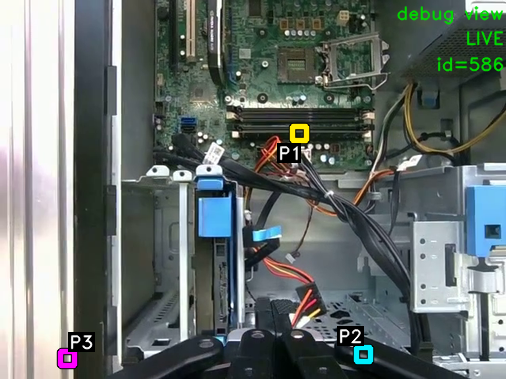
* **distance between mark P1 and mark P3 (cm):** 37.1
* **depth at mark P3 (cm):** 36.1
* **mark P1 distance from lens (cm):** 33.0
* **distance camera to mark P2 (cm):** 10.2
